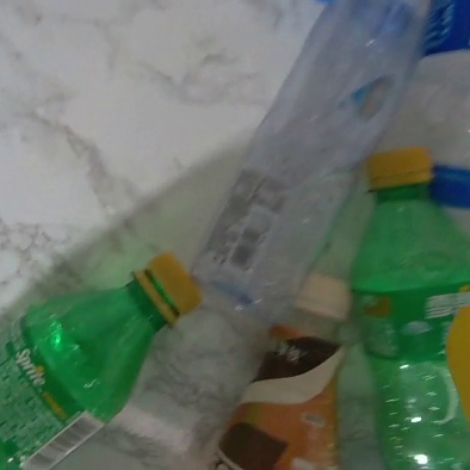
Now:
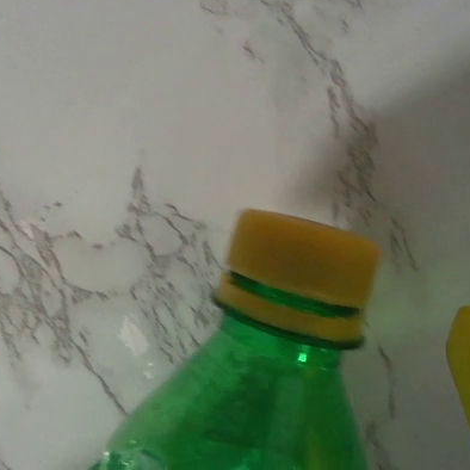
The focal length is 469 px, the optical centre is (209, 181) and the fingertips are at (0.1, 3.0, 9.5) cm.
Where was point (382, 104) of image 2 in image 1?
[93, 134]
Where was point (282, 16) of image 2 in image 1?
[32, 118]
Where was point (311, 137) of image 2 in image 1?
[69, 163]
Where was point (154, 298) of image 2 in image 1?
[30, 271]
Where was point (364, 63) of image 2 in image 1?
[77, 121]
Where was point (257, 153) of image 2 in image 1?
[48, 181]
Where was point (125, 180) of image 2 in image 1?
out of view
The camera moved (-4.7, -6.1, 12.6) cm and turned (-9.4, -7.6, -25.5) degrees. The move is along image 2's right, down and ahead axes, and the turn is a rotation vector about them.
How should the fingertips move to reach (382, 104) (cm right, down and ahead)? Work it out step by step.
Match in image 1: (93, 134)
Lens distortion: small
With the camera's turn undone = (93, 134) rotated by (9.4, 7.6, 25.5) degrees = (201, 25)
Shift in x = 201 - 382 = -181 px
Pixels from centre = 201 - 209 = -8 px
Depth = (focal length * move right - pixels from centre * move ahead) / shift = (469 * (-4.7) - (-8) * 12.6) / (-181) = (-2204.3 - (-100.8)) / (-181) = -2103.5 / (-181) = 11.6 cm
Right of the camera = (x - centre x) * depth / focal length = (382 - 209) * 11.6 / 469 = 4.3 cm
Down from the camera = (y - centre y) * depth / focal length = (104 - 181) * 11.6 / 469 = -1.9 cm
From the fingertips = (right, down, depth) - fingertips = (4.3, -1.9, 11.6) - (0.1, 3.0, 9.5) = (4.2, -4.9, 2.1) cm
Between the fingers? no
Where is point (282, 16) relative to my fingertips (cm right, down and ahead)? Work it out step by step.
Match in image 1: (32, 118)
Lens distortion: small
With the camera's turn undone = (32, 118) rotated by (9.4, 7.6, 25.5) degrees = (153, -15)
Shift in x = 153 - 282 = -129 px
Pixels from centre = 153 - 209 = -56 px
Depth = (focal length * move right - pixels from centre * move ahead) / shift = (469 * (-4.7) - (-56) * 12.6) / (-129) = (-2204.3 - (-705.6)) / (-129) = -1498.7 / (-129) = 11.6 cm
Right of the camera = (x - centre x) * depth / focal length = (282 - 209) * 11.6 / 469 = 1.8 cm
Down from the camera = (y - centre y) * depth / focal length = (16 - 181) * 11.6 / 469 = -4.1 cm
From the fingertips = (right, down, depth) - fingertips = (1.8, -4.1, 11.6) - (0.1, 3.0, 9.5) = (1.7, -7.1, 2.1) cm
Between the fingers? no
